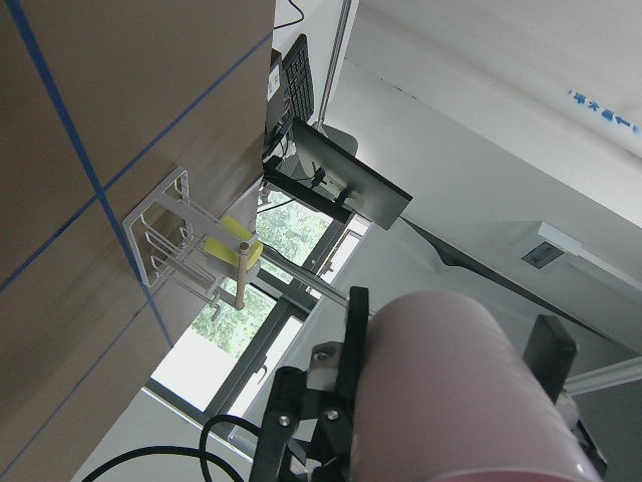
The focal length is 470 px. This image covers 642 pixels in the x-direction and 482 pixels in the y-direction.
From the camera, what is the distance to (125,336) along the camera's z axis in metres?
0.928

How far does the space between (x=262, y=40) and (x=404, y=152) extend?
1.966 metres

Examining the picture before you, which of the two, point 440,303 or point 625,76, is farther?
point 625,76

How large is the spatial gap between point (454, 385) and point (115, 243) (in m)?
0.626

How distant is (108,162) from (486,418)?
539mm

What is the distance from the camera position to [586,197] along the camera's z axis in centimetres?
222.7

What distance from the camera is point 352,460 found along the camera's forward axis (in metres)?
0.197

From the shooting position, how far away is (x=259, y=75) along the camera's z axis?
823 mm

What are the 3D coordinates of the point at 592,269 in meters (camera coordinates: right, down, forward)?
(1.457, 0.139, 2.507)

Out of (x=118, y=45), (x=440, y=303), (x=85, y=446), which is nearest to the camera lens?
(x=440, y=303)

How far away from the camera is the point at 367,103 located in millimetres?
2496

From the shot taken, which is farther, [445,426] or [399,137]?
[399,137]

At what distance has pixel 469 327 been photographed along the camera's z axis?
22.1cm

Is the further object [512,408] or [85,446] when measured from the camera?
[85,446]

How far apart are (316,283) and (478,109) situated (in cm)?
145.2

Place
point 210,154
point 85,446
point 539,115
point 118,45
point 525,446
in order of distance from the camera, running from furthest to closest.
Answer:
1. point 539,115
2. point 85,446
3. point 210,154
4. point 118,45
5. point 525,446

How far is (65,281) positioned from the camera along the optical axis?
62.6cm

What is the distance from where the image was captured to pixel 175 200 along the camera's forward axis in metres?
0.703

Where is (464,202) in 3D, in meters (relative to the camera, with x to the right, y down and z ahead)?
(0.829, -0.239, 2.697)

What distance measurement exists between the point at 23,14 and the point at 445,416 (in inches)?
16.42

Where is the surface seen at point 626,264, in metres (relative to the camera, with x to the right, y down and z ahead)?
(1.588, 0.109, 2.423)

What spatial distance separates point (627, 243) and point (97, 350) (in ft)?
7.961

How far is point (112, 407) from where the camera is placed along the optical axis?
109.7 cm
